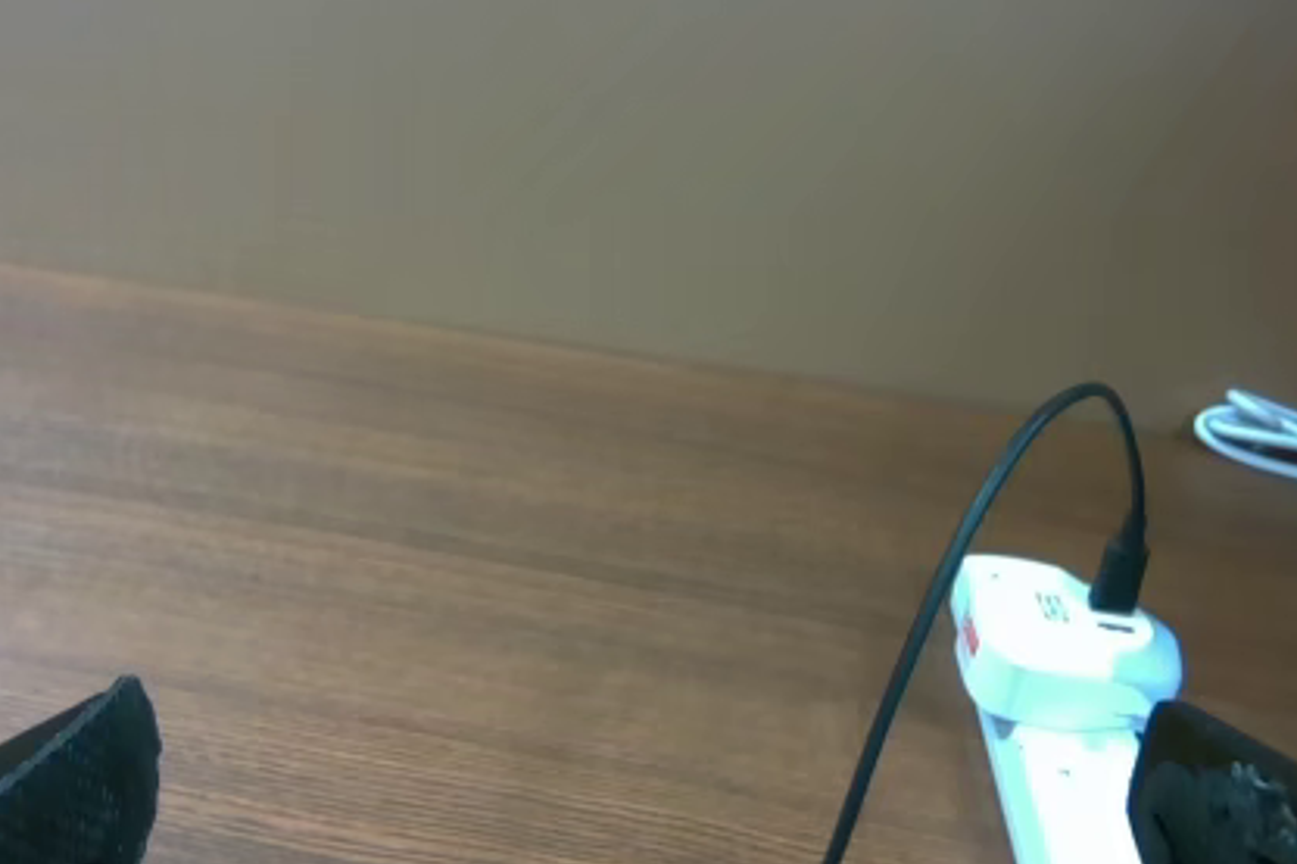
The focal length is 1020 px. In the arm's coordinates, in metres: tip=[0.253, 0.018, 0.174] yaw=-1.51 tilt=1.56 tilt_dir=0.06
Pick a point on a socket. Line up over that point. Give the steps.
Socket: at (1067, 706)
Going straight down, the gripper lands: below the picture
Offset right in the picture ≈ 0.157 m
Offset up in the picture ≈ 0.185 m
Picture right, in the arm's axes = (cos(yaw), sin(yaw)) = (cos(-1.51), sin(-1.51)) = (0.061, -0.998)
Picture up, in the arm's axes = (-sin(yaw), cos(yaw)) = (0.998, 0.061)
Move = offset right × picture right + offset up × picture up = 0.157 × (0.061, -0.998) + 0.185 × (0.998, 0.061) = (0.194, -0.145) m
New position = tip + move = (0.253, 0.018) + (0.194, -0.145) = (0.447, -0.127) m
Length of the move = √(0.194² + (-0.145)²) = 0.242 m
Lined up already (within 0.02 m)? 0.242 ≥ 0.02, so no
